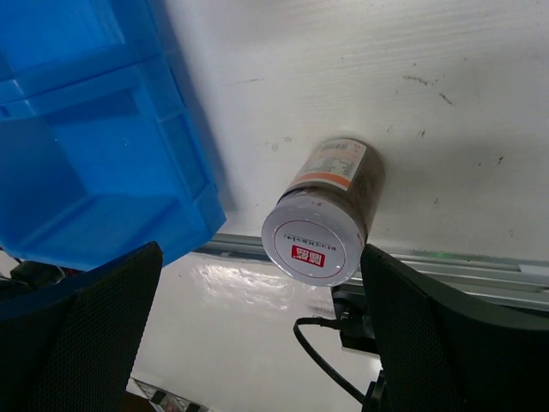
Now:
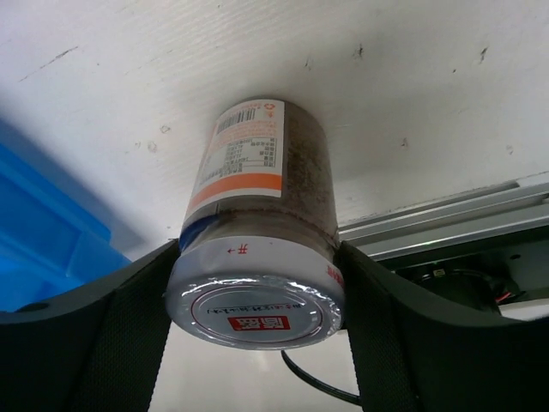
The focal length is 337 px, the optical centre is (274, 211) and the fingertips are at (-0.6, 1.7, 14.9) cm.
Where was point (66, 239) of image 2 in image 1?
[200, 183]
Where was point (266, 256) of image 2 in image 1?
[330, 211]
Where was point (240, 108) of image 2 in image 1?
[339, 141]
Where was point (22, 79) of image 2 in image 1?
[224, 85]
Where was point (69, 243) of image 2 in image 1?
[200, 186]
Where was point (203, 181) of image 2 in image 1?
[306, 171]
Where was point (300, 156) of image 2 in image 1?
[365, 178]
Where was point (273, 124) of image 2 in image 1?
[355, 156]
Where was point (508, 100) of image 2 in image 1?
[514, 196]
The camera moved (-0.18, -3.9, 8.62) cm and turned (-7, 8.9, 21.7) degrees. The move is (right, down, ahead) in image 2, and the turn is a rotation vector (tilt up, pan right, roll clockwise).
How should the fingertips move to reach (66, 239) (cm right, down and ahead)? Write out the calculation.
Same point in image 1: (200, 183)
Lens distortion: small
Without the rotation = (200, 183) rotated by (7, -8.9, -21.7) degrees = (129, 181)
Parallax in x = 129 - 66 = 63 px
Pixels from centre = 129 - 274 = -145 px
Depth = (focal length * move right - pixels from centre * move ahead) / parallax = (337 * (-0.18) - (-145) * 8.62) / 63 = (-60.66 - (-1249.9)) / 63 = 1189.24 / 63 = 18.9 cm
Right of the camera = (x - centre x) * depth / focal length = (66 - 274) * 18.9 / 337 = -11.7 cm
Down from the camera = (y - centre y) * depth / focal length = (239 - 211) * 18.9 / 337 = 1.6 cm
Offset = (right, down, depth) - fingertips = (-11.7, 1.6, 18.9) - (-0.6, 1.7, 14.9) = (-11.1, -0.1, 4.0) cm
If I closed now, would that point be between the fingertips? no
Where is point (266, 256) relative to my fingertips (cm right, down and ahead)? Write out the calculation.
Same point in image 1: (330, 211)
Lens distortion: small
Without the rotation = (330, 211) rotated by (7, -8.9, -21.7) degrees = (267, 160)
Parallax in y = 160 - 256 = -96 px
Pixels from centre = 160 - 211 = -51 px
Depth = (focal length * move down - pixels from centre * move ahead) / parallax = (337 * (-3.9) - (-51) * 8.62) / (-96) = (-1314.3 - (-439.62)) / (-96) = -874.68 / (-96) = 9.1 cm
Right of the camera = (x - centre x) * depth / focal length = (266 - 274) * 9.1 / 337 = -0.2 cm
Down from the camera = (y - centre y) * depth / focal length = (256 - 211) * 9.1 / 337 = 1.2 cm
Offset = (right, down, depth) - fingertips = (-0.2, 1.2, 9.1) - (-0.6, 1.7, 14.9) = (0.4, -0.5, -5.8) cm
If I closed now, would that point be between the fingertips? no
